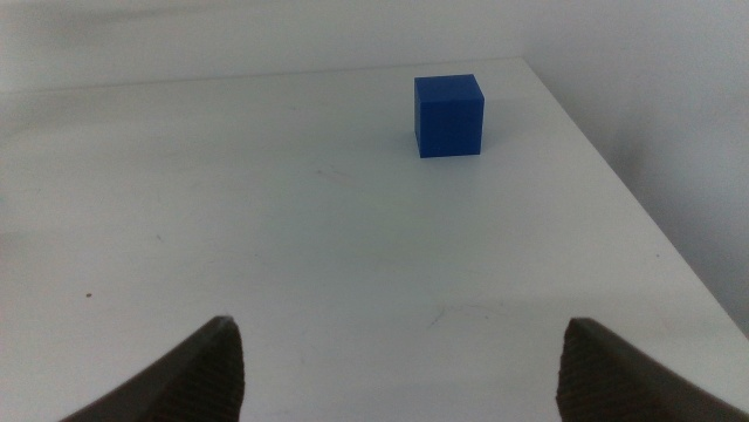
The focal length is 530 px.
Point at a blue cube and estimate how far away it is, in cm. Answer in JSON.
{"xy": [448, 100], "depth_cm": 42.0}
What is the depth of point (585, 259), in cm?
33.4
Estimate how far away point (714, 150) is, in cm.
49.3
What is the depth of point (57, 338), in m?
0.306
